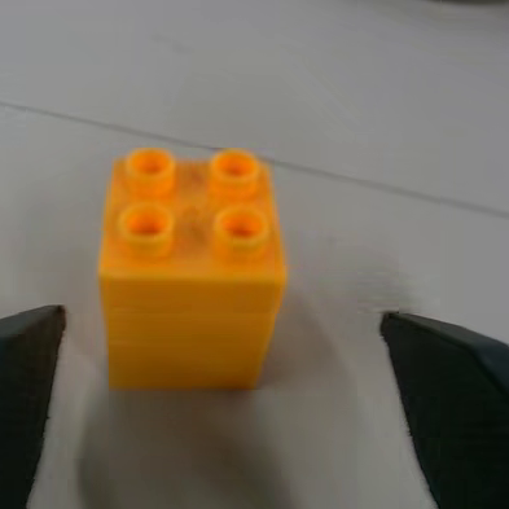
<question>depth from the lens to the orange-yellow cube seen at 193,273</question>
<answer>9.0 cm</answer>
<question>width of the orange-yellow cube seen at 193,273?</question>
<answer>3.3 cm</answer>
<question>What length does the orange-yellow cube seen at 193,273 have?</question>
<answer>5.0 cm</answer>
